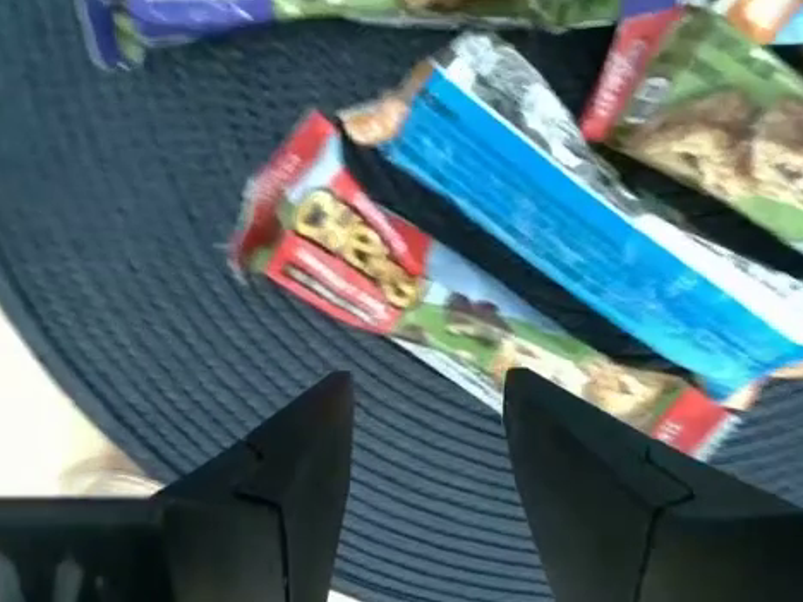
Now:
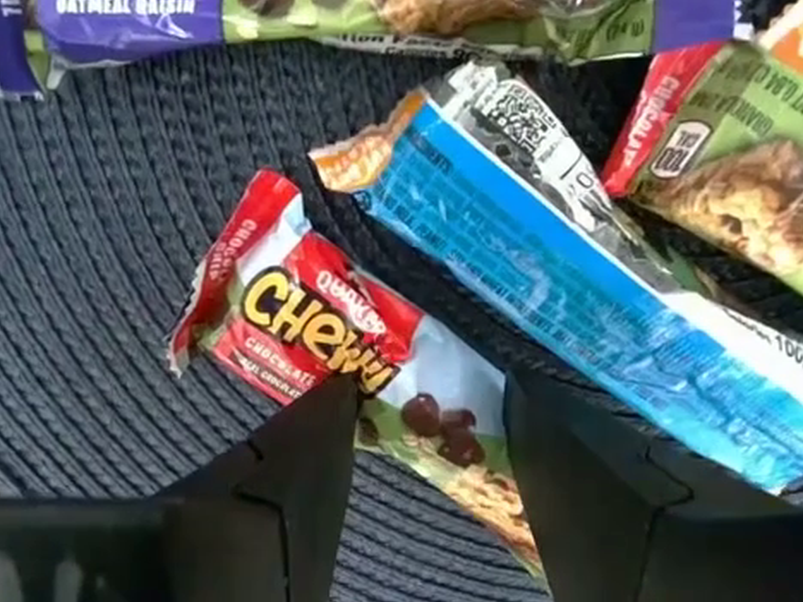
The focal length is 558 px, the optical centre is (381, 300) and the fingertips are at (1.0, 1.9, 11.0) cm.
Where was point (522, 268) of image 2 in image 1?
[515, 201]
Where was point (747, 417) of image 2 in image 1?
[707, 325]
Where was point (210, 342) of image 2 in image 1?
[263, 264]
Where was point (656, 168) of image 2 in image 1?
[626, 116]
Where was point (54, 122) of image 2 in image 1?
[132, 95]
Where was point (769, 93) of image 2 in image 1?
[718, 50]
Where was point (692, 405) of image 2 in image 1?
[661, 316]
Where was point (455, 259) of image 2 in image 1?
[460, 195]
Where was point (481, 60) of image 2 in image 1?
[477, 30]
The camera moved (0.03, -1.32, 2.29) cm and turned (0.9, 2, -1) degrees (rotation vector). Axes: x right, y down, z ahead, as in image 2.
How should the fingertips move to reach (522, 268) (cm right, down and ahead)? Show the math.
In image 1: (515, 201)
Lens distortion: small
With the camera's turn undone = (515, 201) rotated by (-0.9, -2, 1) degrees = (496, 213)
Parallax in y = 213 − 268 = -55 px
Pixels from centre = 213 − 300 = -87 px
Depth = (focal length × move down − pixels from centre × move ahead) / parallax = (558 × (-1.32) − (-87) × 2.29) / (-55) = (-736.56 − (-199.23)) / (-55) = -537.33 / (-55) = 9.8 cm
Right of the camera = (x − centre x) × depth / focal length = (522 − 381) × 9.8 / 558 = 2.5 cm
Down from the camera = (y − centre y) × depth / focal length = (268 − 300) × 9.8 / 558 = -0.6 cm
From the fingertips = (right, down, depth) − fingertips = (2.5, -0.6, 9.8) − (1.0, 1.9, 11.0) = (1.5, -2.5, -1.2) cm
Would the fingertips close on that exact spot? no
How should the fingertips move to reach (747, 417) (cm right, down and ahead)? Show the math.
In image 1: (707, 325)
Lens distortion: small
With the camera's turn undone = (707, 325) rotated by (-0.9, -2, 1) degrees = (681, 339)
Parallax in y = 339 − 417 = -78 px
Pixels from centre = 339 − 300 = 39 px
Depth = (focal length × move down − pixels from centre × move ahead) / parallax = (558 × (-1.32) − 39 × 2.29) / (-78) = (-736.56 − 89.31) / (-78) = -825.87 / (-78) = 10.6 cm
Right of the camera = (x − centre x) × depth / focal length = (747 − 381) × 10.6 / 558 = 7.0 cm
Down from the camera = (y − centre y) × depth / focal length = (417 − 300) × 10.6 / 558 = 2.2 cm
From the fingertips = (right, down, depth) − fingertips = (7.0, 2.2, 10.6) − (1.0, 1.9, 11.0) = (6.0, 0.3, -0.4) cm
Would the fingertips close on that exact spot? no
